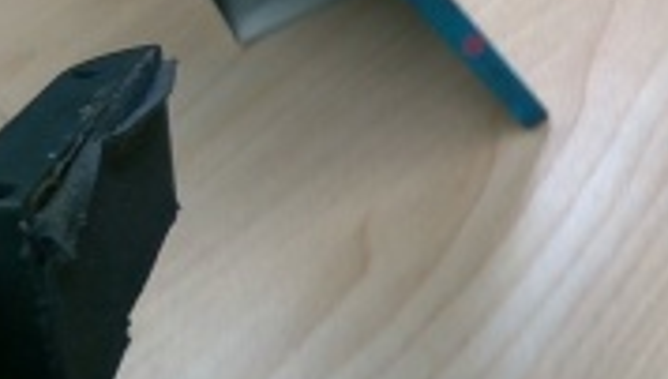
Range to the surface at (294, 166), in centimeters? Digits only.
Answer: 25.1
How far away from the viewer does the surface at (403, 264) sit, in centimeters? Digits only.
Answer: 22.4
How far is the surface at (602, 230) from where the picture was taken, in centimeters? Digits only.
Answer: 21.5
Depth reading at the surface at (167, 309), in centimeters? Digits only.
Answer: 23.4
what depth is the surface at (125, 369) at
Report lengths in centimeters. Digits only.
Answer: 22.7
